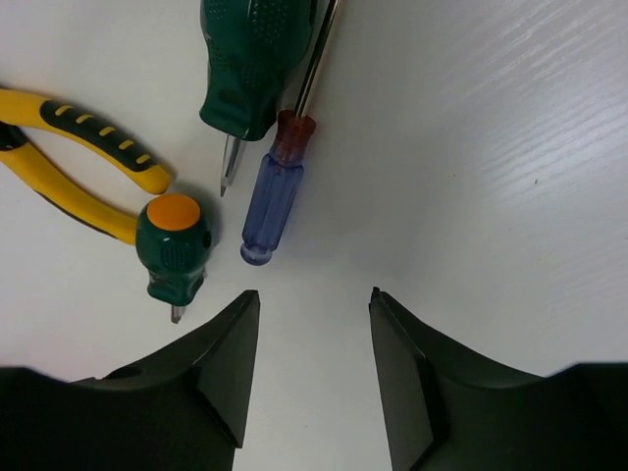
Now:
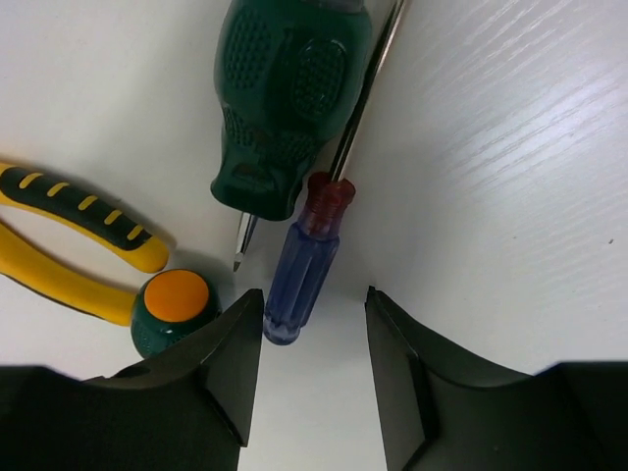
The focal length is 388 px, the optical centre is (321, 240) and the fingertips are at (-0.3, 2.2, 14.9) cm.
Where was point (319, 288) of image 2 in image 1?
[288, 212]
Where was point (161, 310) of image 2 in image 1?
[160, 220]
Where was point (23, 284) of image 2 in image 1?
[51, 201]
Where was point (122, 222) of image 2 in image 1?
[133, 149]
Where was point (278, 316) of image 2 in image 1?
[252, 237]
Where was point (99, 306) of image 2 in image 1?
[111, 225]
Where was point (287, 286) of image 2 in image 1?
[261, 209]
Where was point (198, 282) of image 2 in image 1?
[193, 204]
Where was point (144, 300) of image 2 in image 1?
[147, 213]
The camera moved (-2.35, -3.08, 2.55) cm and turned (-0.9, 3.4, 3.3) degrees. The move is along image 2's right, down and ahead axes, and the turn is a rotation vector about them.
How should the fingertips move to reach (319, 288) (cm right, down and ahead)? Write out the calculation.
Same point in image 1: (288, 212)
Lens distortion: small
Corrected for the turn = (288, 212) rotated by (0.9, -3.4, -3.3) degrees = (263, 208)
Shift in y = 208 − 288 = -80 px
Pixels from centre = 208 − 240 = -32 px
Depth = (focal length × move down − pixels from centre × move ahead) / shift = (388 × (-3.08) − (-32) × 2.55) / (-80) = (-1195.04 − (-81.6)) / (-80) = -1113.44 / (-80) = 13.9 cm
Right of the camera = (x − centre x) × depth / focal length = (319 − 321) × 13.9 / 388 = -0.1 cm
Down from the camera = (y − centre y) × depth / focal length = (288 − 240) × 13.9 / 388 = 1.7 cm
From the fingertips = (right, down, depth) − fingertips = (-0.1, 1.7, 13.9) − (-0.3, 2.2, 14.9) = (0.2, -0.5, -1.0) cm
Between the fingers? yes
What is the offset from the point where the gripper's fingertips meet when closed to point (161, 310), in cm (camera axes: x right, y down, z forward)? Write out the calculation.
Same point in image 1: (160, 220)
Lens distortion: small
Corrected for the turn = (160, 220) rotated by (0.9, -3.4, -3.3) degrees = (131, 223)
Shift in y = 223 − 310 = -87 px
Pixels from centre = 223 − 240 = -17 px
Depth = (focal length × move down − pixels from centre × move ahead) / shift = (388 × (-3.08) − (-17) × 2.55) / (-87) = (-1195.04 − (-43.35)) / (-87) = -1151.69 / (-87) = 13.2 cm
Right of the camera = (x − centre x) × depth / focal length = (161 − 321) × 13.2 / 388 = -5.4 cm
Down from the camera = (y − centre y) × depth / focal length = (310 − 240) × 13.2 / 388 = 2.4 cm
From the fingertips = (right, down, depth) − fingertips = (-5.4, 2.4, 13.2) − (-0.3, 2.2, 14.9) = (-5.1, 0.2, -1.7) cm
Between the fingers? no
